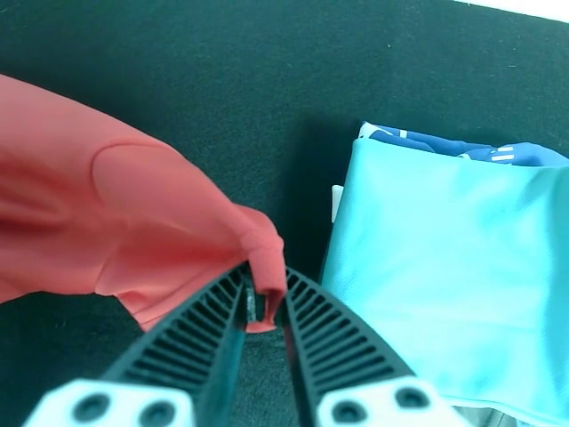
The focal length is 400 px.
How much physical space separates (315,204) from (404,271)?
0.100 metres

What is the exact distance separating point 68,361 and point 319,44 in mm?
302

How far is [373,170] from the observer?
0.248m

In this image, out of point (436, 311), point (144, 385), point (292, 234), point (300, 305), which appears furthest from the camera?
point (292, 234)

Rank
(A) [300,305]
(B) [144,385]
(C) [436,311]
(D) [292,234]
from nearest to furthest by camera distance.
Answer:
(B) [144,385] < (A) [300,305] < (C) [436,311] < (D) [292,234]

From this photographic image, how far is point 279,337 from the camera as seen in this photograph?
0.290 m

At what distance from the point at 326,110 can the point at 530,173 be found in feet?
0.485

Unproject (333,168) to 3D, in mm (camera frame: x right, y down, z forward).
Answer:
(42, -30, 314)

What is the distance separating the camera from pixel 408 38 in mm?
337

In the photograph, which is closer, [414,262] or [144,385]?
[144,385]

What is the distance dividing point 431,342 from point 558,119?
0.239m

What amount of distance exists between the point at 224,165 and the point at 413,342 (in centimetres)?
18.0

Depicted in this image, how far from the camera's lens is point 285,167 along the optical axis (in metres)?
0.311

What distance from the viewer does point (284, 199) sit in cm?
30.7

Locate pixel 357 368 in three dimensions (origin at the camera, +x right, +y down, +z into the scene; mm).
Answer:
(17, 35, 87)

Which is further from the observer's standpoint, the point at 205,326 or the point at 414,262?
the point at 414,262

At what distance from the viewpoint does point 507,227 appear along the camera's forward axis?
0.242 m

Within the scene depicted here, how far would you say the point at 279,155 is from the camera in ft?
1.025

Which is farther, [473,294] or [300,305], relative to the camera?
[473,294]

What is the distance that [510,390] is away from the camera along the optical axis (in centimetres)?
21.4

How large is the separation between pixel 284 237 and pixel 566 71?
0.917 ft

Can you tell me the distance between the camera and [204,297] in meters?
0.111

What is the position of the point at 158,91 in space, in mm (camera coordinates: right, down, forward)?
(-94, -90, 314)
